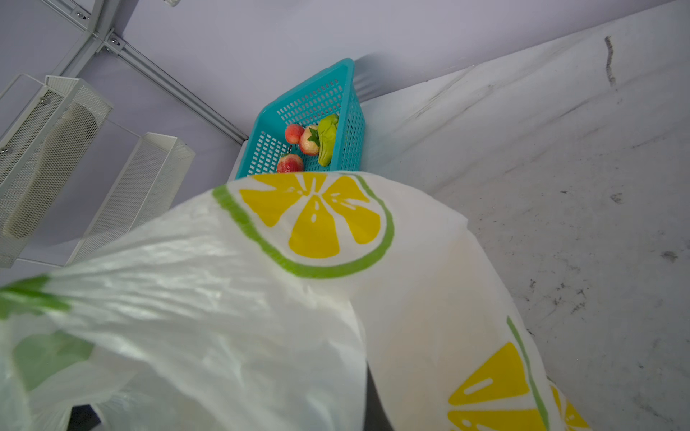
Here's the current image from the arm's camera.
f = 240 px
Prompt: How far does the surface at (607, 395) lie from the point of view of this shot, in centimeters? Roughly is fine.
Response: Roughly 19 cm.

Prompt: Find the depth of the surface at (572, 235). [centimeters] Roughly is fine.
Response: I'd say 24 cm.

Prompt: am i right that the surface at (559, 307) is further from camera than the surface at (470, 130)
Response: No

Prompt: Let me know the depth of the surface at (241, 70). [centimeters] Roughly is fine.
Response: I'd say 57 cm.

